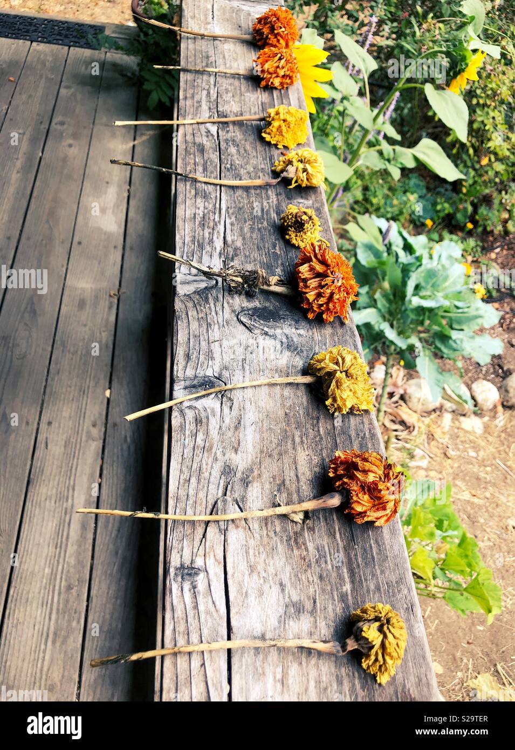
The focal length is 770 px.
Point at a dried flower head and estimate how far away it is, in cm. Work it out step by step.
Location: (379, 640)
Edge pixels: (373, 605), (386, 682)
Size in pixels = √((386 - 373)² + (682 - 605)²) = 78 px
Physical size ≈ 3.9 cm
Distance from the camera = focal length × physical size / size in pixels = 770 × 3.9 / 78 = 38.5 cm
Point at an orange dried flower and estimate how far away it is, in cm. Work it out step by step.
Location: (324, 282)
Edge pixels: (311, 242), (345, 322)
Size in pixels = √((345 - 311)² + (322 - 242)²) = 87 px
Physical size ≈ 5.7 cm
Distance from the camera = focal length × physical size / size in pixels = 770 × 5.7 / 87 = 50.4 cm
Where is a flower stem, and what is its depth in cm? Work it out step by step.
Location: (228, 517)
Edge pixels: (77, 512), (340, 503)
Size in pixels = √((340 - 77)² + (512 - 503)²) = 263 px
Physical size ≈ 14.4 cm
Distance from the camera = focal length × physical size / size in pixels = 770 × 14.4 / 263 = 42.2 cm
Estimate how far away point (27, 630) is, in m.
0.511
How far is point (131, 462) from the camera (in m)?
0.588
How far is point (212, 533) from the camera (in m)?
0.419
